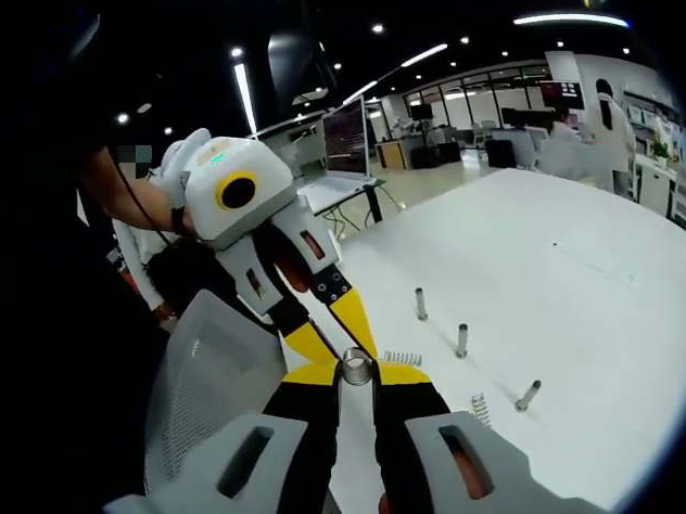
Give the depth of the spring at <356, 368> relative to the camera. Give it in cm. 11.0 cm
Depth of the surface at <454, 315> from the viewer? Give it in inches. 12.6 in
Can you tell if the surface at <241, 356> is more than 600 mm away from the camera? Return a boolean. False
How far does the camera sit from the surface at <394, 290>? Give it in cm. 42.3 cm
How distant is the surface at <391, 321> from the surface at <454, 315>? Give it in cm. 10.3 cm
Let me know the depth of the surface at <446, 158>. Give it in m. 4.466 m
